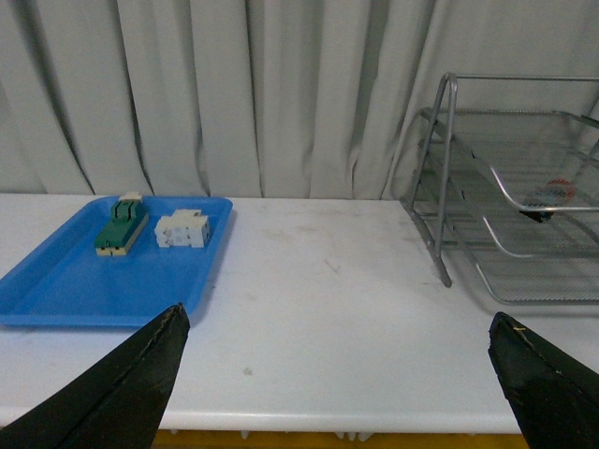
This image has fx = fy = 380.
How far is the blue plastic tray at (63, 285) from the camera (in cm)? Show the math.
Real size ≈ 26.1 cm
Edge pixels: (21, 261), (212, 261)
Size in the image = 212 − 21 = 191 px
Depth = focal length × real size ÷ size in the image = 380 × 26.1 ÷ 191 = 51.9 cm
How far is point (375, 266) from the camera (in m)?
0.566
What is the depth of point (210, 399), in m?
0.367
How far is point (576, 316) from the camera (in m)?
0.478
